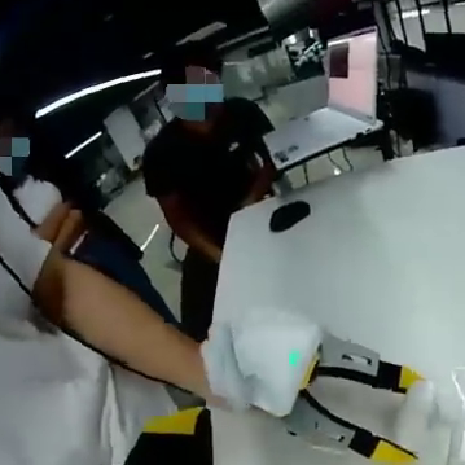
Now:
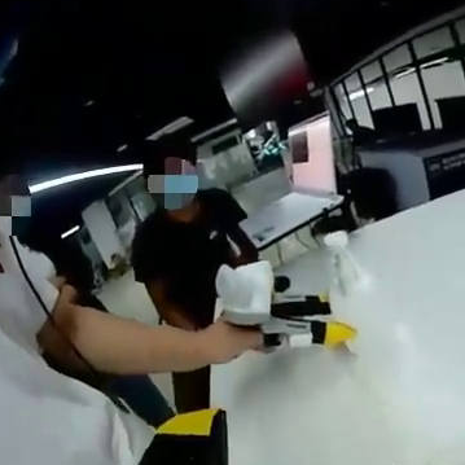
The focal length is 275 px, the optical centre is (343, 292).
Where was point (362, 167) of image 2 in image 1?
[407, 87]
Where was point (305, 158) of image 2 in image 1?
[344, 74]
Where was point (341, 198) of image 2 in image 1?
[379, 124]
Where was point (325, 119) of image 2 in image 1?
[372, 34]
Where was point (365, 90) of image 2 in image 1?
[420, 11]
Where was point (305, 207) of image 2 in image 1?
[338, 128]
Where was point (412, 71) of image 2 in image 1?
out of view
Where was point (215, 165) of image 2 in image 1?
[251, 68]
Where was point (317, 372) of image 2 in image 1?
[325, 325]
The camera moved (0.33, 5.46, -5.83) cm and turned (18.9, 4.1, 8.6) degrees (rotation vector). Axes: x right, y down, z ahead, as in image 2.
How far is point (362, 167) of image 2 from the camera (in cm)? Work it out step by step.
Same point in image 1: (407, 87)
Lens distortion: too large to triangulate
Estimated depth ≈ 287.7 cm
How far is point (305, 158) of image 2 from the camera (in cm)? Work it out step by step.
Same point in image 1: (344, 74)
Lens distortion: too large to triangulate
Estimated depth ≈ 80.1 cm
